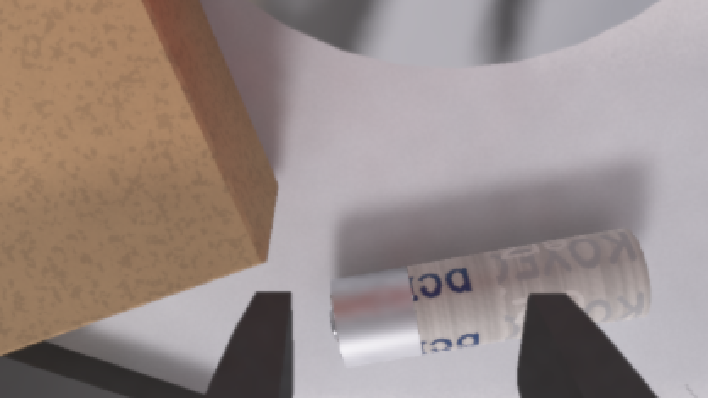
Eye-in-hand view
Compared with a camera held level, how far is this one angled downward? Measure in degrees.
around 69 deg

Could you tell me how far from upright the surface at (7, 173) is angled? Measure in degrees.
around 90 deg

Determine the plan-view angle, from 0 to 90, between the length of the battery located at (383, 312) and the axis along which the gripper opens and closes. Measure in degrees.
around 11 deg

